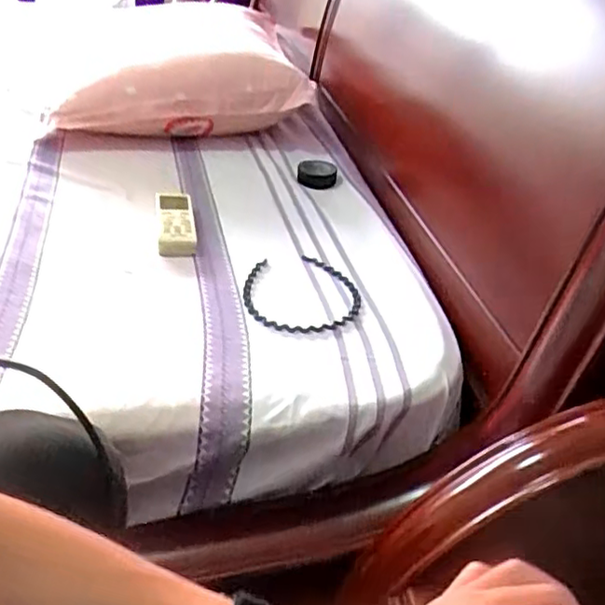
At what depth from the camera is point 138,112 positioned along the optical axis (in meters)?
1.02

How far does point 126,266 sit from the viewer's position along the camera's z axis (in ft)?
2.25

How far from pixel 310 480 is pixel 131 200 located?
42.3 centimetres

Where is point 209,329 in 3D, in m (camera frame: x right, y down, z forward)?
(-0.087, 0.025, 0.595)

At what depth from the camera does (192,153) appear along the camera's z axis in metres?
0.99

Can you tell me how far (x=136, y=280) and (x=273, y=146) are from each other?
0.44m

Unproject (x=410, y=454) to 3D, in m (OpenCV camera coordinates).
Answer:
(0.100, 0.140, 0.589)

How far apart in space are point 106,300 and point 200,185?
246 millimetres

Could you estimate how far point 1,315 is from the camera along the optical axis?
0.61m

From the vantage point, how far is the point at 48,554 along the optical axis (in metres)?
0.30

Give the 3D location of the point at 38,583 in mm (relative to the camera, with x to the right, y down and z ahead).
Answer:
(-124, 132, 300)

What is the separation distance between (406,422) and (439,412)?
0.04 metres

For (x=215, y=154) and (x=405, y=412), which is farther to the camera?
(x=215, y=154)

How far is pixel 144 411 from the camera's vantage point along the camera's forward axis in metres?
0.50

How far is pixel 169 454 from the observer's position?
0.51 meters

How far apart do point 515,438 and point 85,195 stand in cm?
62.9

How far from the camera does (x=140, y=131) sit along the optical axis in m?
1.03

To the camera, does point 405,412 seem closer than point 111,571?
No

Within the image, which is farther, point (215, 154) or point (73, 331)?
point (215, 154)

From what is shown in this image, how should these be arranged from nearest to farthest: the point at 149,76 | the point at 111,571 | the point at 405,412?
the point at 111,571
the point at 405,412
the point at 149,76

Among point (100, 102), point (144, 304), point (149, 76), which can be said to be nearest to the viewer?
point (144, 304)

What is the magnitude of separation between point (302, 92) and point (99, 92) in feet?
1.18

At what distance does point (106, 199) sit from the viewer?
0.81 meters
